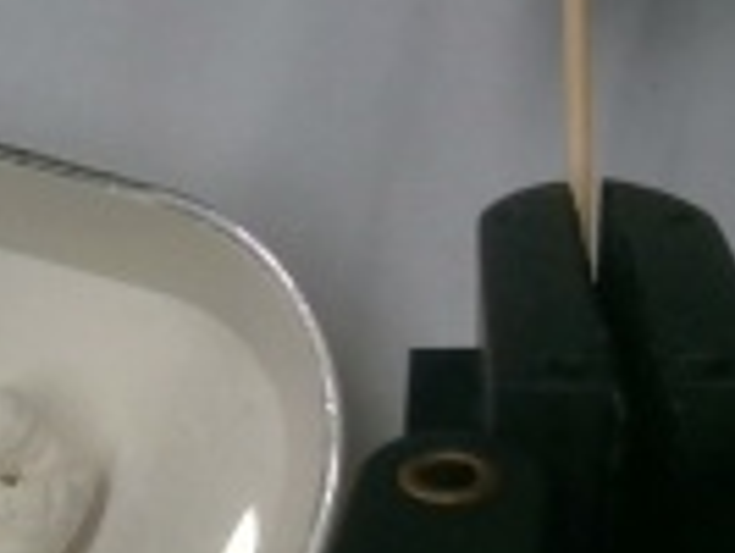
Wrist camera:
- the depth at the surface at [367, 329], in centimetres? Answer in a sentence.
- The surface at [367, 329] appears at a camera distance of 15.0 centimetres.
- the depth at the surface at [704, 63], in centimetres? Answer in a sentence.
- The surface at [704, 63] appears at a camera distance of 15.4 centimetres.
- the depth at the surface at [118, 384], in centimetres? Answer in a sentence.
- The surface at [118, 384] appears at a camera distance of 15.0 centimetres.
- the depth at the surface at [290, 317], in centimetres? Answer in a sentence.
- The surface at [290, 317] appears at a camera distance of 13.6 centimetres.
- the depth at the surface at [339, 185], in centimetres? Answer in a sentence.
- The surface at [339, 185] appears at a camera distance of 15.7 centimetres.
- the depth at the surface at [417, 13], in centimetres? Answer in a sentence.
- The surface at [417, 13] appears at a camera distance of 16.2 centimetres.
